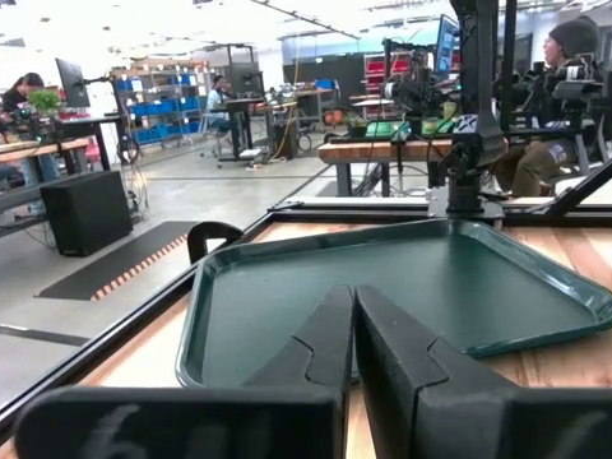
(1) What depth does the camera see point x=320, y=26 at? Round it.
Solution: 529 cm
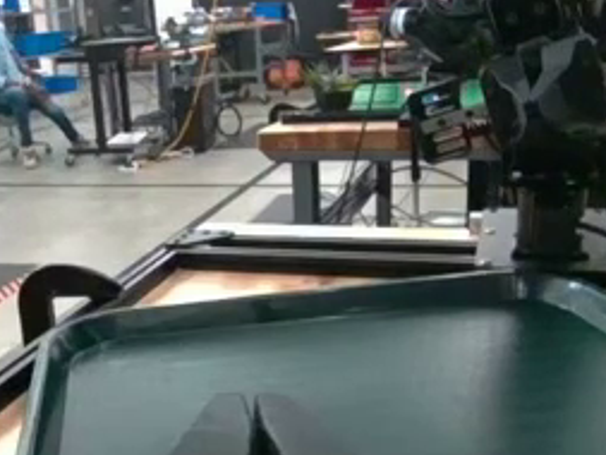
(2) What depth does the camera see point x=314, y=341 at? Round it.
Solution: 62 cm
